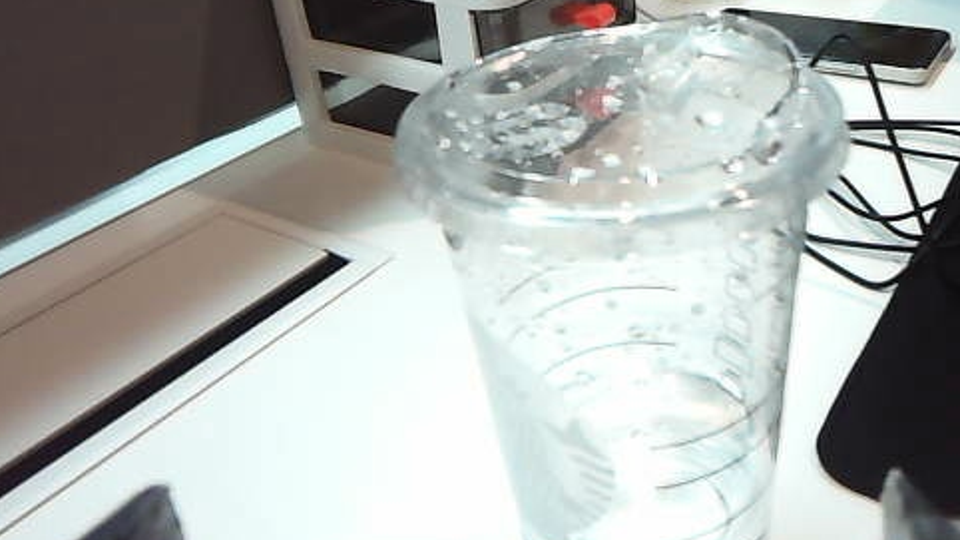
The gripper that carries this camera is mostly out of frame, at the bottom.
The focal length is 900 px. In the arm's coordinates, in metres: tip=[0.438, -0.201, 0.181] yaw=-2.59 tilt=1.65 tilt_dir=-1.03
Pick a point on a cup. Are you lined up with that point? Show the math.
Cup: pixel (620, 180)
Where the gripper would land, going straight down: below the image
Offset right in the image ~ 0.010 m
Offset up in the image ~ 0.077 m
Image right, in the arm's axes = (cos(yaw), sin(yaw)) = (cos(-2.59), sin(-2.59)) = (-0.852, -0.524)
Image up, in the arm's axes = (-sin(yaw), cos(yaw)) = (0.524, -0.852)
Move = offset right * image right + offset up * image up = 0.010 * (-0.852, -0.524) + 0.077 * (0.524, -0.852) = (0.032, -0.071) m
Goal = tip + move = (0.438, -0.201) + (0.032, -0.071) = (0.470, -0.272) m
Length of the move = sqrt(0.032**2 + (-0.071)**2) = 0.078 m
Lined up (within 0.02 m)? 0.078 >= 0.02, so no
